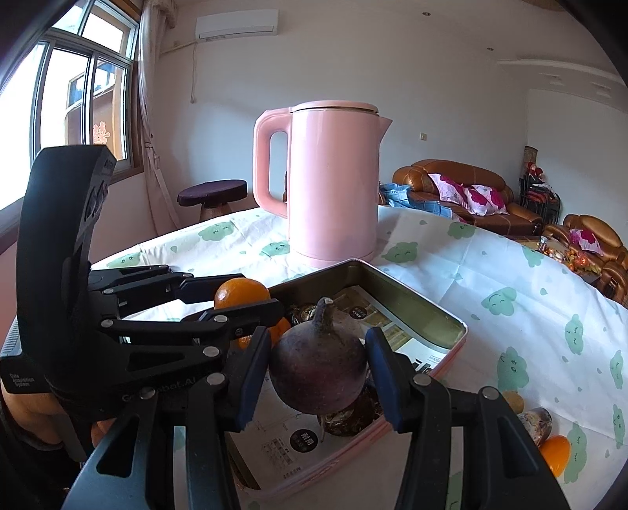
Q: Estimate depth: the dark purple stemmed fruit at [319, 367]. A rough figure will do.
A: About 4 inches.
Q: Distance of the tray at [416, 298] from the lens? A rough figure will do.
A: About 8 inches.
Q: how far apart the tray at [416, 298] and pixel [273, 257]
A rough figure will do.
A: About 9 inches.
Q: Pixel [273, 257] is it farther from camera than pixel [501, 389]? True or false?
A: True.
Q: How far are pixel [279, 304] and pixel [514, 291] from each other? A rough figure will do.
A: About 13 inches.
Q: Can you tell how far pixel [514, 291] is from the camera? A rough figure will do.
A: About 10 inches.
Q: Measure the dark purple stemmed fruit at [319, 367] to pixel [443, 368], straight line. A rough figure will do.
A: About 4 inches.
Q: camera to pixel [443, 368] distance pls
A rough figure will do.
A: About 6 inches.
